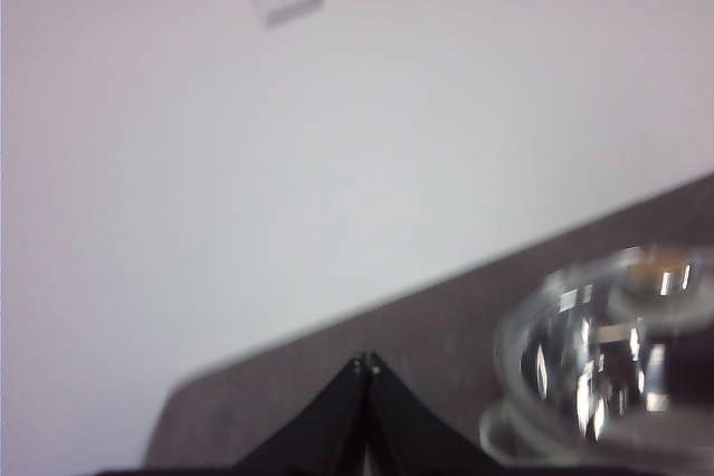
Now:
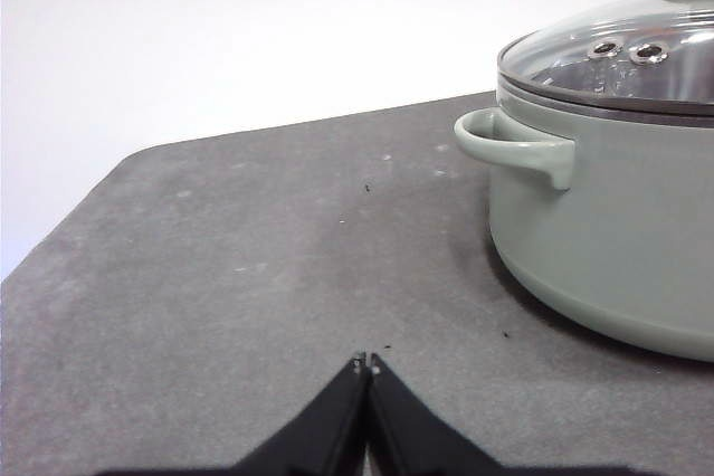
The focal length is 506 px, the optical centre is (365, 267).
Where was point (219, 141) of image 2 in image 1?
[250, 371]
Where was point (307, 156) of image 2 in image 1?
hidden
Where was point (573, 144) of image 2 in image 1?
out of view
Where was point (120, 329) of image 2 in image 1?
out of view
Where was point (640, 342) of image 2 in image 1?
out of view
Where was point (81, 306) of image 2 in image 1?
out of view
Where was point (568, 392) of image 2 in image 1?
out of view
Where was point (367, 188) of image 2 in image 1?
hidden
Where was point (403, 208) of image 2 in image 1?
hidden
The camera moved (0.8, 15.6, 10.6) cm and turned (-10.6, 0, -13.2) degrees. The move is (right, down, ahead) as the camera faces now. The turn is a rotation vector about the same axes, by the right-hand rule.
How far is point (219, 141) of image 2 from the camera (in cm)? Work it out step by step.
Same point in image 1: (250, 371)
Lens distortion: small
Corrected for the turn = (250, 371) rotated by (10.6, 0, 13.2) degrees = (242, 248)
Parallax in y = 248 - 141 = 107 px
Pixels from centre = 248 - 267 = -19 px
Depth = (focal length · move down - pixels from centre · move ahead) / parallax = (506 · 15.6 - (-19) · 10.6) / 107 = (7893.6 - (-201.4)) / 107 = 8095 / 107 = 75.7 cm
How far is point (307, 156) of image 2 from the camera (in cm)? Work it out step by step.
Same point in image 1: hidden, so can't triangulate
Depth ≈ 63.7 cm
